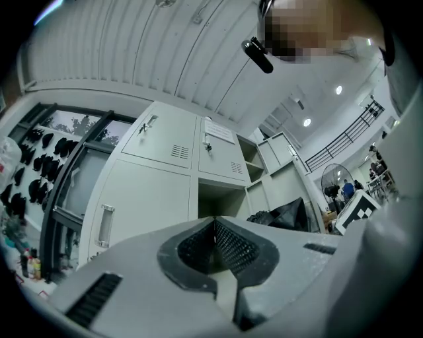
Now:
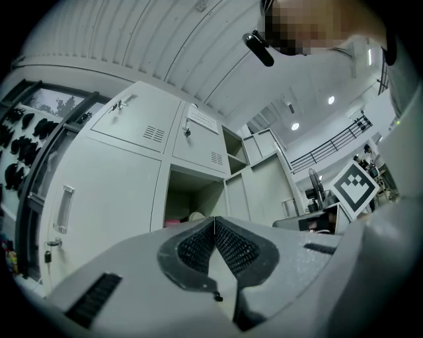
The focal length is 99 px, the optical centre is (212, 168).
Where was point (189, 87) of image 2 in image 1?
[199, 98]
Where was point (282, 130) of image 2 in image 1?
[294, 127]
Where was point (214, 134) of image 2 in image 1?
[231, 144]
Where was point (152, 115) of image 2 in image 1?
[174, 134]
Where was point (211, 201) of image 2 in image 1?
[233, 207]
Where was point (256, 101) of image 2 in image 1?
[265, 104]
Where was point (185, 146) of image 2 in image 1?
[208, 160]
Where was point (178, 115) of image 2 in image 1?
[197, 130]
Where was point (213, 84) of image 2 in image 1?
[221, 93]
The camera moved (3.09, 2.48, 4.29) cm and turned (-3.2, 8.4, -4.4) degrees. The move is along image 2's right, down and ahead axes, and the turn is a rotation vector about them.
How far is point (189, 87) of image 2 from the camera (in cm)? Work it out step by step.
Same point in image 1: (199, 98)
Lens distortion: too large to triangulate
Estimated depth: about 130.4 cm
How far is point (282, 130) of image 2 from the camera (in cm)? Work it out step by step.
Same point in image 1: (294, 127)
Lens distortion: too large to triangulate
Estimated depth: about 499.8 cm
